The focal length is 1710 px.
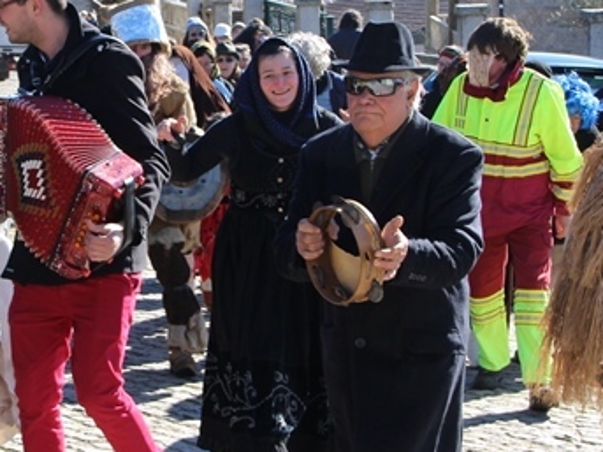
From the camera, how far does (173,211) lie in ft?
28.9

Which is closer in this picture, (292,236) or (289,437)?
(292,236)

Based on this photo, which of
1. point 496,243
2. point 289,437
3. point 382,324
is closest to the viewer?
point 382,324

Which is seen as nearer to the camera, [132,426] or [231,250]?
[132,426]

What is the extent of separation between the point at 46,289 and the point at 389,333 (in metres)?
1.25

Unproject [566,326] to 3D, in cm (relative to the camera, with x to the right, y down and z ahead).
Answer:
(106, 40, 706)

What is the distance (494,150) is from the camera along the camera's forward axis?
351 inches

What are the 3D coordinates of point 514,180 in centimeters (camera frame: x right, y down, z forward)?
(107, -23, 887)

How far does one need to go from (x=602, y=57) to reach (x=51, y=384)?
52.9ft

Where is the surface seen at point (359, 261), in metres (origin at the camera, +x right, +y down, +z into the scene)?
(0.17, 0.10, 5.07)

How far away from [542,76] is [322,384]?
2547mm

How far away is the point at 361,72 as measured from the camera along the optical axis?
541 cm

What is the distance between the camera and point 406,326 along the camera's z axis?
5.29 meters

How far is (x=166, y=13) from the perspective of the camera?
24.6 metres

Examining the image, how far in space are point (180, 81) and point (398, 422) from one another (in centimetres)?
497

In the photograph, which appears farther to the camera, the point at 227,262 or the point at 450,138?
the point at 227,262

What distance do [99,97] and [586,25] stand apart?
16.6 m

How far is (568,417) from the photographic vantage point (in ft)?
29.6

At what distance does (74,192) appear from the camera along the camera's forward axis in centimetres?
556

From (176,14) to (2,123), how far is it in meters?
20.1

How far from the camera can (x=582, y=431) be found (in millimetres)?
8729

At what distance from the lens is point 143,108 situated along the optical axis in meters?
5.90

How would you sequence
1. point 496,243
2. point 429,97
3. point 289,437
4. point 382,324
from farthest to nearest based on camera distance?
point 429,97 > point 496,243 > point 289,437 > point 382,324
